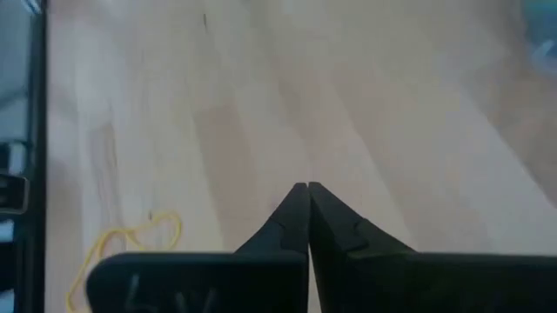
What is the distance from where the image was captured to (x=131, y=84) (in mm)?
330

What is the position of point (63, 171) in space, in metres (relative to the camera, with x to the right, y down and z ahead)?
(-0.235, 0.016, 0.308)

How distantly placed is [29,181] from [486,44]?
1.548ft

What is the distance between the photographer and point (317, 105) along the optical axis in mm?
262

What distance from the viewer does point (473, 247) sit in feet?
0.635

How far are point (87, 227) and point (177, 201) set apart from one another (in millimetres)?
98

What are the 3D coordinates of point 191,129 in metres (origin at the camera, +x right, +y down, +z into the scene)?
(-0.086, -0.028, 0.286)

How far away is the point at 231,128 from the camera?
10.82 inches

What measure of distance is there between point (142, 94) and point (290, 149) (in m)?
0.190

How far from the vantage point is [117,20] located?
38.2cm

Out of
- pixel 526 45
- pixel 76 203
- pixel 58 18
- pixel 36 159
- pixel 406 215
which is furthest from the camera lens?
pixel 58 18

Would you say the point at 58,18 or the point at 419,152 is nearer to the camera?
the point at 419,152

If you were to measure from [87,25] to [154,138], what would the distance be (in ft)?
0.787

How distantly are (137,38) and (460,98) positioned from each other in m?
0.366

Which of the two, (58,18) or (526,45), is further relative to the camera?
(58,18)

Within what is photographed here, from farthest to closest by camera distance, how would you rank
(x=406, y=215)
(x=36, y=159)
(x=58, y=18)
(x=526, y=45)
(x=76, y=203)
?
1. (x=58, y=18)
2. (x=36, y=159)
3. (x=76, y=203)
4. (x=526, y=45)
5. (x=406, y=215)

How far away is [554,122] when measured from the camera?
0.209 metres

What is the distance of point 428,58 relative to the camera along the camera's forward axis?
25.1 centimetres

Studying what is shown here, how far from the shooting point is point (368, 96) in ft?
0.827

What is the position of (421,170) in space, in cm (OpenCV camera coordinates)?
(11.3, 1.1, 21.9)

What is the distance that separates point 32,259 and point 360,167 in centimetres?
32.1

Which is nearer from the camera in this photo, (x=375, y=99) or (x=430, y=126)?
(x=430, y=126)

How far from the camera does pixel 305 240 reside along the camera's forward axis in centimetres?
6.6
